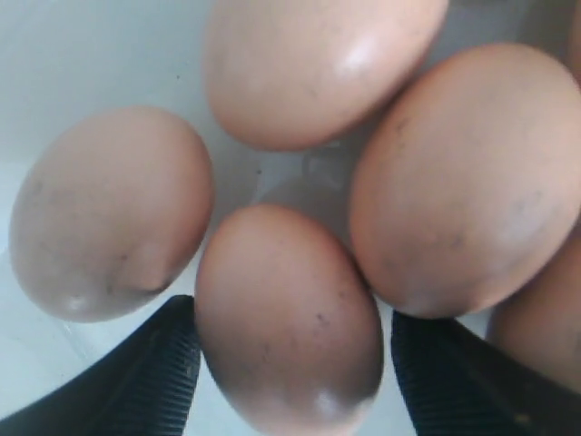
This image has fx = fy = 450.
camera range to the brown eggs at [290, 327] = 9 centimetres.
